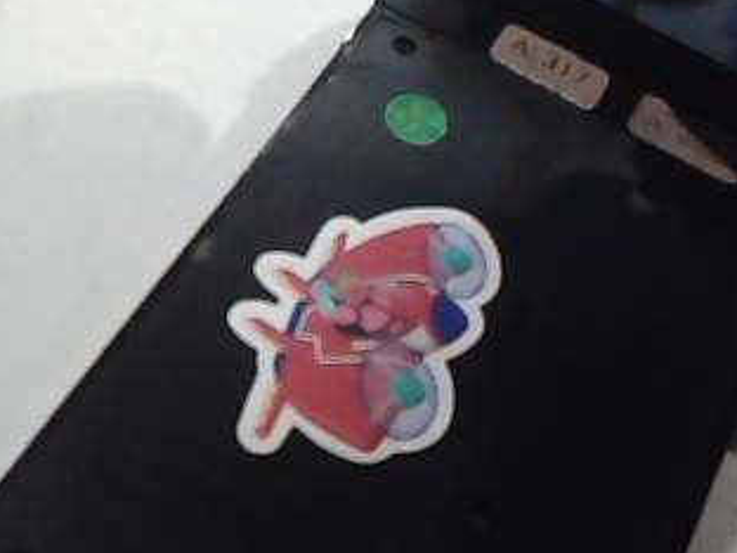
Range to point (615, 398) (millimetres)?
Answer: 156 millimeters
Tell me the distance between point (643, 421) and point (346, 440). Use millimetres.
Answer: 43 millimeters
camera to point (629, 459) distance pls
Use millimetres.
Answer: 152 millimeters
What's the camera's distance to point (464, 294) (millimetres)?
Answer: 158 millimeters
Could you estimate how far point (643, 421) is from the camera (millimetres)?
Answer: 155 millimeters
